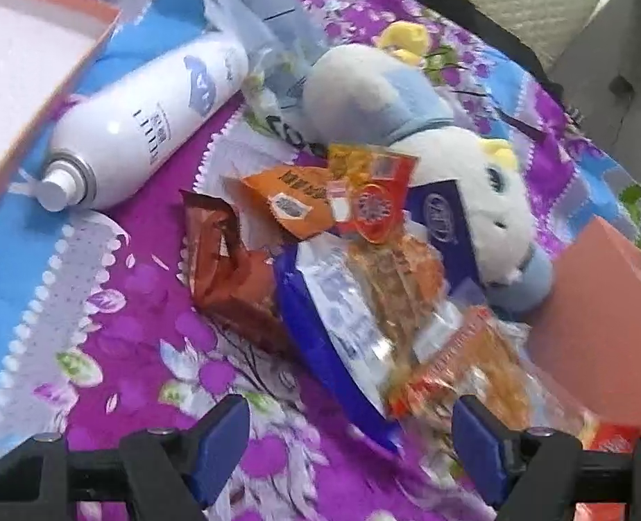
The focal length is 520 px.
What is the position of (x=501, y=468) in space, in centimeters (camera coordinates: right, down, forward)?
(3.7, 4.2, 9.5)

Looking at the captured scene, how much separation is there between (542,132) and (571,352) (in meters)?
0.413

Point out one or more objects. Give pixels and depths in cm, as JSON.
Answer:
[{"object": "bedspread", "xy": [131, 301], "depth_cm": 22.6}, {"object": "pale blue plush toy", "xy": [422, 127], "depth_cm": 36.4}, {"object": "blue snack bag", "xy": [336, 329], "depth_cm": 24.1}, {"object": "orange packet", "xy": [294, 197], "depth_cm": 31.2}, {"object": "white spray can", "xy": [145, 124], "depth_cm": 25.3}, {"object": "brown bag", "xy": [232, 280], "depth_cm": 25.2}]

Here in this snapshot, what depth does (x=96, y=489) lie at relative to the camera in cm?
8.7

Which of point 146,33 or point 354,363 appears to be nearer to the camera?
point 354,363

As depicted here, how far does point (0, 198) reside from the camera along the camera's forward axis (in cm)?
22.4

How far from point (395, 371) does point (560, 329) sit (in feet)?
0.631

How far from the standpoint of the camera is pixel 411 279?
0.992ft

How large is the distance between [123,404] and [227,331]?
0.229ft

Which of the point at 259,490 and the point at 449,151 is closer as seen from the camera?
the point at 259,490

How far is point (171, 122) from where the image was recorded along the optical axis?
277 millimetres

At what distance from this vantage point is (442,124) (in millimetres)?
370

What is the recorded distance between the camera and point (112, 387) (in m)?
0.192

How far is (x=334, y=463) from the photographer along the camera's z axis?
8.73 inches

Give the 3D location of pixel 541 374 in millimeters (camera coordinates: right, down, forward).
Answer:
(144, 74, 313)

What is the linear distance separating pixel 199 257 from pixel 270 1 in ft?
0.933

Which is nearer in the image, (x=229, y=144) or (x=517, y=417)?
(x=517, y=417)

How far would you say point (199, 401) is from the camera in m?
0.210
